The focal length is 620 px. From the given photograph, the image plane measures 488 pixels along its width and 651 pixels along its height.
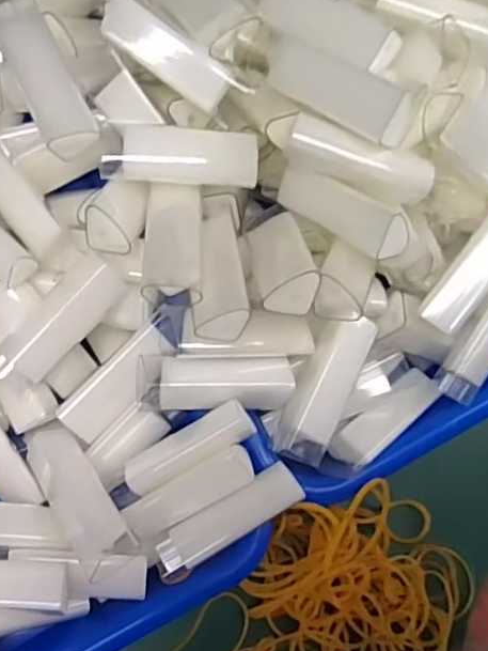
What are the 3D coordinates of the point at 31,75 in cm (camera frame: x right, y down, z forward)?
(-8.3, -9.4, 25.1)

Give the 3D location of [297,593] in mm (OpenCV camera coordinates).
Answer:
(22, 110, 244)

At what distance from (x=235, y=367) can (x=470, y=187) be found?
0.117m

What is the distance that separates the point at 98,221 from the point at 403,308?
12.8cm

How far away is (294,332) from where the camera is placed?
271 mm

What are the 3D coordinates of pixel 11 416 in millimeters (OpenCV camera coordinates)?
(-99, 39, 252)

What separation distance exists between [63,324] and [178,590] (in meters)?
0.119

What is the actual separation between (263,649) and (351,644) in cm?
3.8

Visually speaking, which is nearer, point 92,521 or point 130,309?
point 92,521

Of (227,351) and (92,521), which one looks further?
(227,351)

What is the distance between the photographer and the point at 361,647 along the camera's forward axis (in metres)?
0.258

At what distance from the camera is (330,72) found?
0.248 meters

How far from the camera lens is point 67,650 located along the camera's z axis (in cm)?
23.0

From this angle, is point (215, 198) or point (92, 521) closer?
point (92, 521)

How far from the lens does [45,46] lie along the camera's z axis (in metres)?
0.261

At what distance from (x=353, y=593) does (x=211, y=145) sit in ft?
0.644

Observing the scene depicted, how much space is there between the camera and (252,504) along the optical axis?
24.8 centimetres

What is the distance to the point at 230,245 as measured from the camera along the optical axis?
26.1 cm

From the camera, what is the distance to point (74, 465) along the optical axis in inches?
9.39

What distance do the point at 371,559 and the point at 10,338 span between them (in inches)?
7.21

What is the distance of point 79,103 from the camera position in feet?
0.836
